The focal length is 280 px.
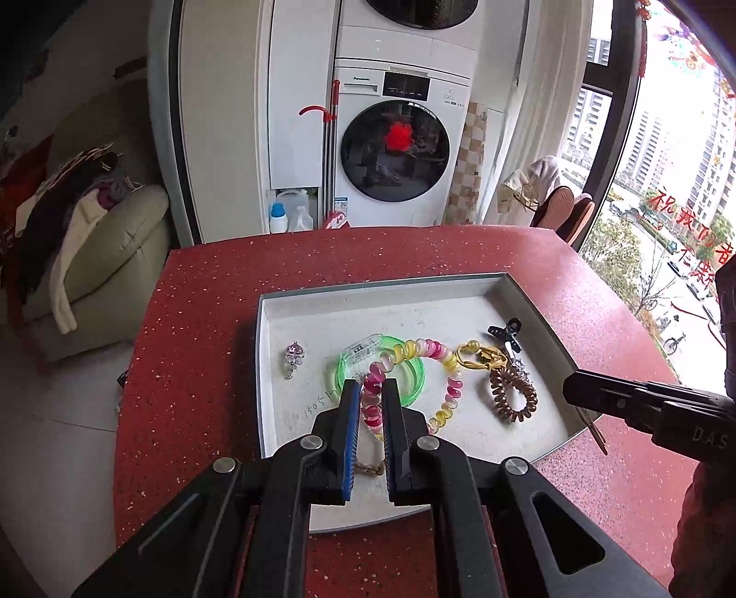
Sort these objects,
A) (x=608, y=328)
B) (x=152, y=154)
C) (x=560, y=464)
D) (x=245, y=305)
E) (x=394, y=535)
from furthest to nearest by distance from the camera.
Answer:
(x=152, y=154) → (x=608, y=328) → (x=245, y=305) → (x=560, y=464) → (x=394, y=535)

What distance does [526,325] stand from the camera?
0.978ft

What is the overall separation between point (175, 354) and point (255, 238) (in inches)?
8.58

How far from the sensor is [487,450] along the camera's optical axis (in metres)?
0.203

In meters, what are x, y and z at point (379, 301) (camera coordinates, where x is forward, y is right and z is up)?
(0.301, 0.009, 0.015)

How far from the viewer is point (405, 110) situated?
0.946 m

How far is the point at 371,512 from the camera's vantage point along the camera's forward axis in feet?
0.543

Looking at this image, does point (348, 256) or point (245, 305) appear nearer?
point (245, 305)

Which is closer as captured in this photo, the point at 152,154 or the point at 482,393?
the point at 482,393

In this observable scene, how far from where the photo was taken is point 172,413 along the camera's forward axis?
0.652 ft

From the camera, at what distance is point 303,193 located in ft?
3.915

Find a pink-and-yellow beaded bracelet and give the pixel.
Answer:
[444, 368]

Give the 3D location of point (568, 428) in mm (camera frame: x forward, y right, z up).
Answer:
(217, 197, -113)

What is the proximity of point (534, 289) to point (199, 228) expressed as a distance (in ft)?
3.469

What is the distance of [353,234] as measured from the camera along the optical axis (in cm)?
41.8

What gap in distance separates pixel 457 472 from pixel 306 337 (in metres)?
0.222

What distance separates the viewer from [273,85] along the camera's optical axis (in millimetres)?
796

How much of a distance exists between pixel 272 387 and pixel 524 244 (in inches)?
18.79
